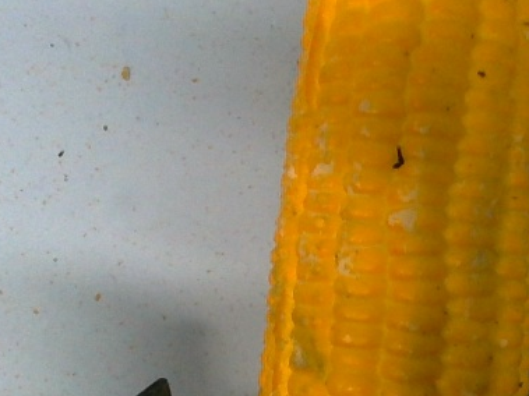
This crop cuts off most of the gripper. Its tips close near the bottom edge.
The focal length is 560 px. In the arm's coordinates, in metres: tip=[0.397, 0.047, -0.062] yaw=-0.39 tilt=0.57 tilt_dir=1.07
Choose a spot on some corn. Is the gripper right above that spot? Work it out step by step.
Corn: at (395, 367)
Spot straight below the gripper: (386, 393)
Gap right in the image: about -0.002 m
Gap up in the image: about 0.008 m
Image right, in the arm's axes = (cos(yaw), sin(yaw)) = (cos(-0.39), sin(-0.39)) = (0.925, -0.380)
Image up, in the arm's axes = (-sin(yaw), cos(yaw)) = (0.380, 0.925)
Move = gap right * image right + gap up * image up = -0.002 * (0.925, -0.380) + 0.008 * (0.380, 0.925) = (0.001, 0.008) m
Target = tip + move = (0.397, 0.047) + (0.001, 0.008) = (0.398, 0.055) m
Length of the move = sqrt(0.001^2 + 0.008^2) = 0.008 m
Lined up (within 0.02 m)? 0.008 < 0.02, so yes
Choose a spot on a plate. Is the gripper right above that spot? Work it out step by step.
Plate: at (95, 80)
Spot straight below the gripper: (386, 393)
Gap right in the image: about -0.064 m
Gap up in the image: about 0.066 m
Image right, in the arm's axes = (cos(yaw), sin(yaw)) = (cos(-0.39), sin(-0.39)) = (0.925, -0.380)
Image up, in the arm's axes = (-sin(yaw), cos(yaw)) = (0.380, 0.925)
Move = gap right * image right + gap up * image up = -0.064 * (0.925, -0.380) + 0.066 * (0.380, 0.925) = (-0.034, 0.085) m
Target = tip + move = (0.397, 0.047) + (-0.034, 0.085) = (0.363, 0.132) m
Length of the move = sqrt((-0.034)^2 + 0.085^2) = 0.092 m
Lined up (within 0.02 m)? 0.092 >= 0.02, so no
